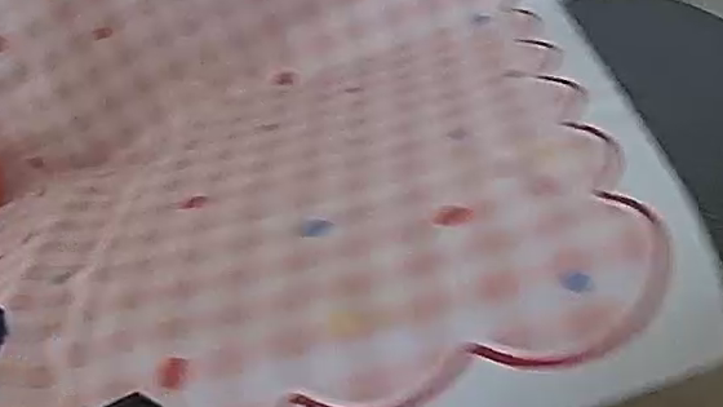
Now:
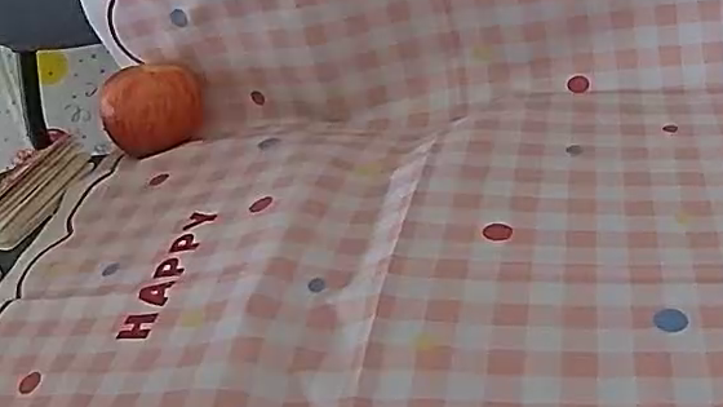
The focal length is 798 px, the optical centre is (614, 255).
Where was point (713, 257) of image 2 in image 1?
[361, 173]
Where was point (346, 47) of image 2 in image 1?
[92, 97]
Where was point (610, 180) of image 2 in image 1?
[291, 140]
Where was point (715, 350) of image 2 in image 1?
[349, 240]
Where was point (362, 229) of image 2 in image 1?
[99, 230]
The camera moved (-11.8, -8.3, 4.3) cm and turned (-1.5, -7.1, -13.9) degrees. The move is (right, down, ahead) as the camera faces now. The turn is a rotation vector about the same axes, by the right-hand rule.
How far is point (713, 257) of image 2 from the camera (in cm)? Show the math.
Same point in image 1: (361, 173)
Lens distortion: too large to triangulate
Estimated depth ≈ 38.7 cm
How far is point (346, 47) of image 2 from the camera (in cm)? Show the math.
Same point in image 1: (92, 97)
Lens distortion: too large to triangulate
Estimated depth ≈ 52.3 cm
